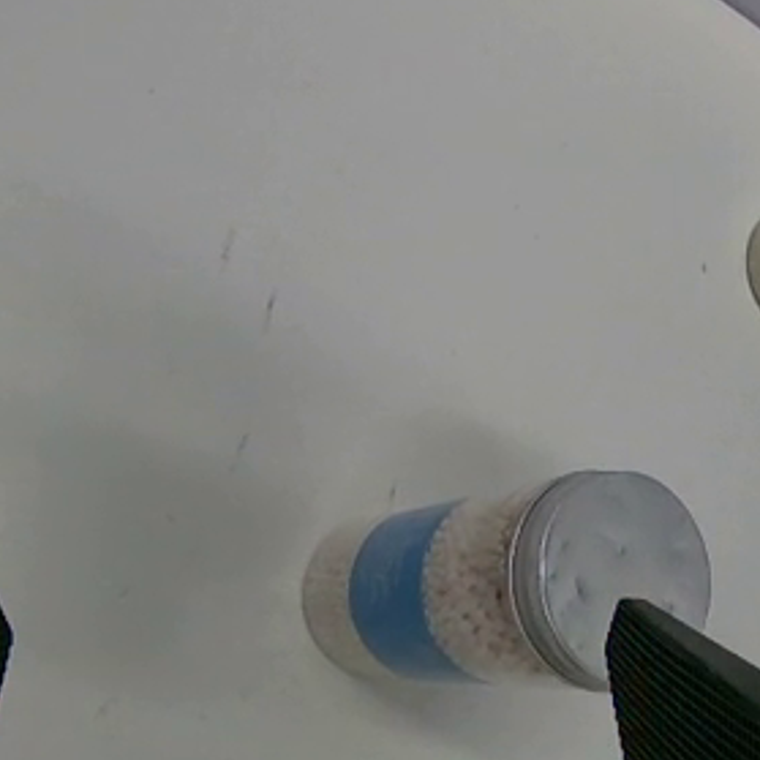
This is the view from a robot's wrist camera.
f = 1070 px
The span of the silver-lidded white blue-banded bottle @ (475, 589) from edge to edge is 51 mm.
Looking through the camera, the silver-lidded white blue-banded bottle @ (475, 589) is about 287 mm away.
